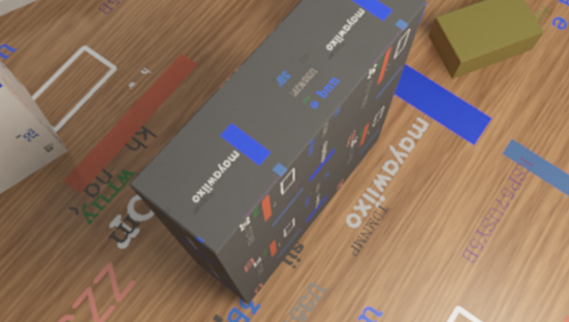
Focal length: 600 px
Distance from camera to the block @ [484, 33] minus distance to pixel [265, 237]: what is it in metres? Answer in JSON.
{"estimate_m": 0.154}
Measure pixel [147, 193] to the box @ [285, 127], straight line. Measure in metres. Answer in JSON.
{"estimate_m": 0.070}
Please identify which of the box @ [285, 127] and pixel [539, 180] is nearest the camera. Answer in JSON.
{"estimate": "box @ [285, 127]"}
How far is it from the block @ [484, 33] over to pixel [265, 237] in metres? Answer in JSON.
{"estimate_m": 0.283}
